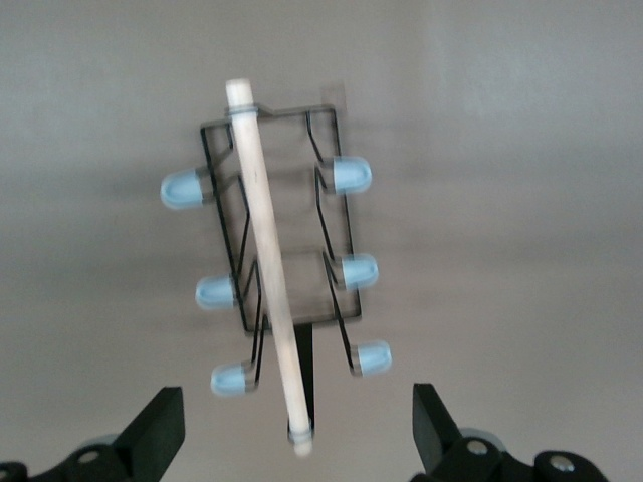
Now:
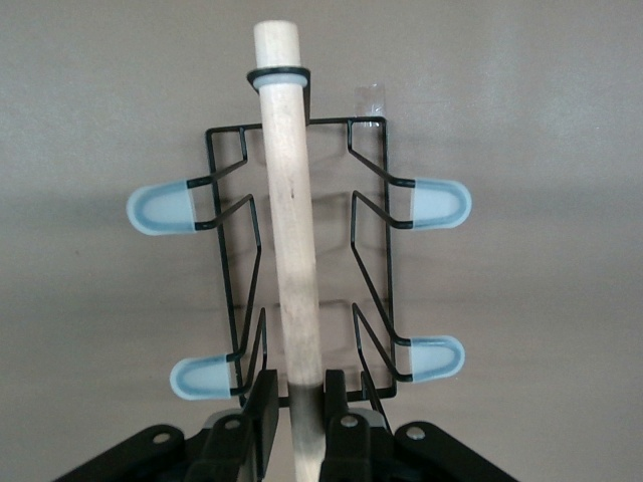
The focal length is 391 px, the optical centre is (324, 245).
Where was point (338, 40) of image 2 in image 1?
[302, 49]
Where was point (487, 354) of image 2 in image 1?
[429, 290]
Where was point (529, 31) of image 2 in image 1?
[452, 36]
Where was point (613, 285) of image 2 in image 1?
[526, 234]
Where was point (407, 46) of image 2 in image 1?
[356, 52]
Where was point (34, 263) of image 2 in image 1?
[83, 227]
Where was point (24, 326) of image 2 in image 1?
[79, 274]
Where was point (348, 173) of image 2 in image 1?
[315, 152]
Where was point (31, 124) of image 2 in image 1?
[75, 122]
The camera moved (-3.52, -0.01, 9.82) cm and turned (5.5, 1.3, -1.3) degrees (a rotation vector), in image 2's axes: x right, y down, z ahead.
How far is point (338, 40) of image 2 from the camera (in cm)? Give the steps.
Match in image 1: (302, 49)
Lens distortion: small
With the camera's turn undone = (302, 49) rotated by (-5.5, -1.3, 1.3) degrees = (298, 93)
Shift in y = 93 − 40 = 53 px
Pixels from centre = 93 − 245 = -152 px
Depth = (focal length × move down − pixels from centre × move ahead) / shift = (391 × (-0.01) − (-152) × 9.82) / 53 = (-3.91 − (-1492.64)) / 53 = 1488.73 / 53 = 28.1 cm
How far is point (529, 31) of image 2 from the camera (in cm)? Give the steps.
Match in image 1: (452, 36)
Lens distortion: small
With the camera's turn undone = (452, 36) rotated by (-5.5, -1.3, 1.3) degrees = (441, 86)
Shift in x = 441 − 529 = -88 px
Pixels from centre = 441 − 324 = 117 px
Depth = (focal length × move right − pixels from centre × move ahead) / shift = (391 × (-3.52) − 117 × 9.82) / (-88) = (-1376.32 − 1148.94) / (-88) = -2525.26 / (-88) = 28.7 cm
